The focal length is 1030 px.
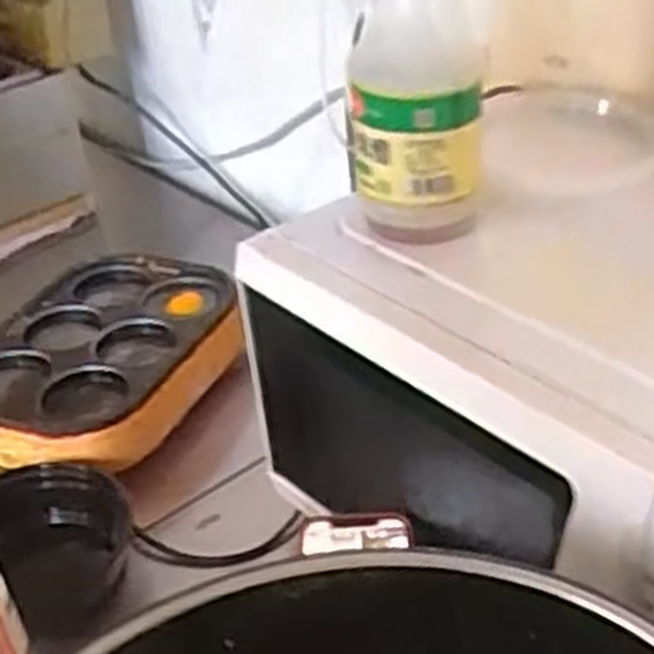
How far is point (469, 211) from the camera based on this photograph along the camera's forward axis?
0.725 metres

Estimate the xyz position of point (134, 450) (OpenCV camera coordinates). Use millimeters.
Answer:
(-178, 115, 971)

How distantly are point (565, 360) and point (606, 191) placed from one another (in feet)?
0.761

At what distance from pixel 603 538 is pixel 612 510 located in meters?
0.023

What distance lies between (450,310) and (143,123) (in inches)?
38.14

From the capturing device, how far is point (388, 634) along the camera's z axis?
531mm

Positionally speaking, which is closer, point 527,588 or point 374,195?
point 527,588

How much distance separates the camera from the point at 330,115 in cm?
122.9

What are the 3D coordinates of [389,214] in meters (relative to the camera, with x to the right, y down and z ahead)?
(0.044, -0.077, 0.720)

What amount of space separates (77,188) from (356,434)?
678 mm

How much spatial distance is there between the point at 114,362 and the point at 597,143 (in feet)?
1.715

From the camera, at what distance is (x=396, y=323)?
669mm

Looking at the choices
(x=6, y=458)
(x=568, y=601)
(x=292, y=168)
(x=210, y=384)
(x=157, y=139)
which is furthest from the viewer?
(x=157, y=139)

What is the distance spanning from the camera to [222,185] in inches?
57.82

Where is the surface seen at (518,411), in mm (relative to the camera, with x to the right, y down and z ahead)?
(107, 47, 570)

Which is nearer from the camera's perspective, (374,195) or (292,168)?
(374,195)

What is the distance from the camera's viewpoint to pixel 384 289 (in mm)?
701

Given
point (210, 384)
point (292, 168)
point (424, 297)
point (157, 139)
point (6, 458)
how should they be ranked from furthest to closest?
1. point (157, 139)
2. point (292, 168)
3. point (210, 384)
4. point (6, 458)
5. point (424, 297)

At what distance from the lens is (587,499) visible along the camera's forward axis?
0.547 metres

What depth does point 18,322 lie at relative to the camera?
1.089 metres

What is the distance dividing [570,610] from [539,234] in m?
0.334

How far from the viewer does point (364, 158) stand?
706mm
